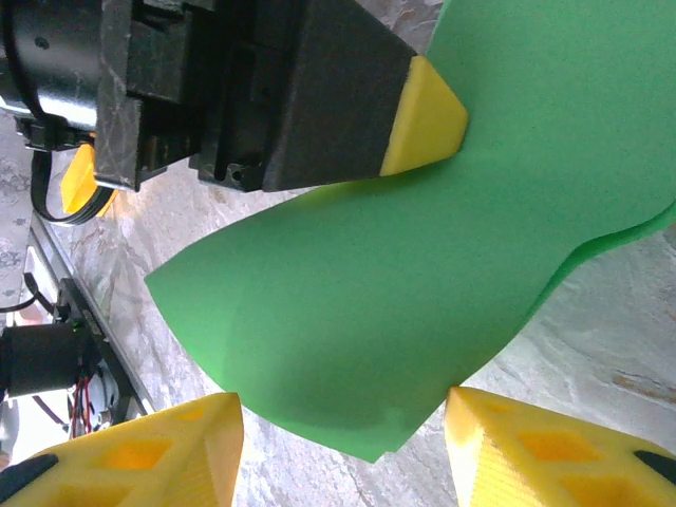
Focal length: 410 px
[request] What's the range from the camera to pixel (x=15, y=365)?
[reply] 339 millimetres
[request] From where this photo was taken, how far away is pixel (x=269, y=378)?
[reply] 111 millimetres
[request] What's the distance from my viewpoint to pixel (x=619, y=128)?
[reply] 114 millimetres
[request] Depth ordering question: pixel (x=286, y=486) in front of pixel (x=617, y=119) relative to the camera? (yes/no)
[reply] no
